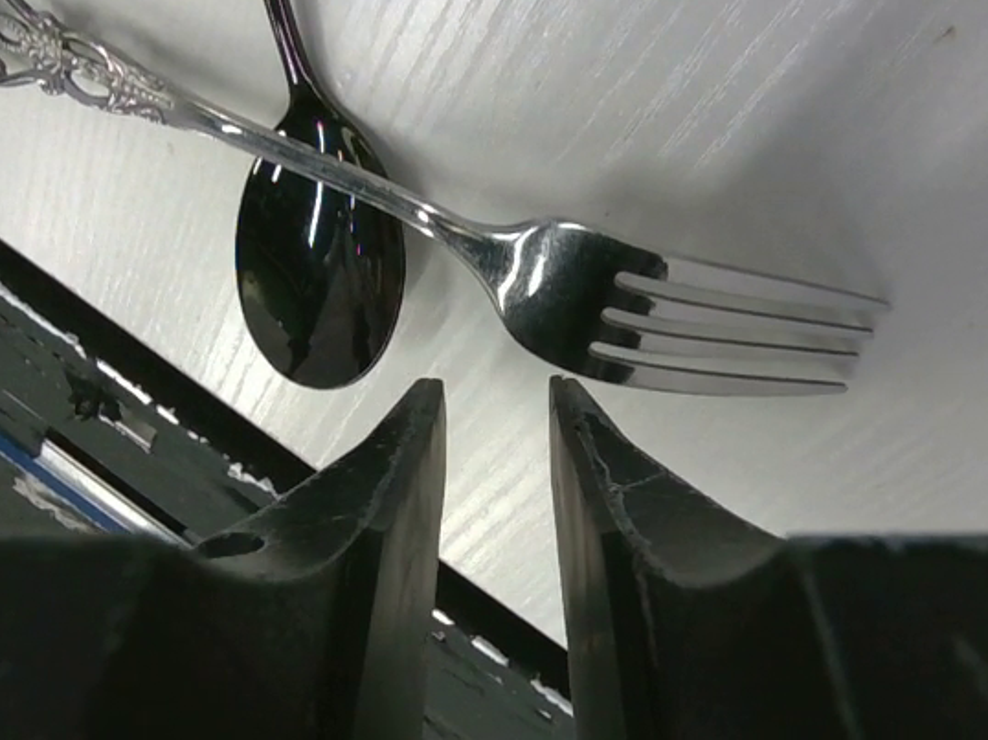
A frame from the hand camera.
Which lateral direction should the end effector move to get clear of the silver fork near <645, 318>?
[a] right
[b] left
b

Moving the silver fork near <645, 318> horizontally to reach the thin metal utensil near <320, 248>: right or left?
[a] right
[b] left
b

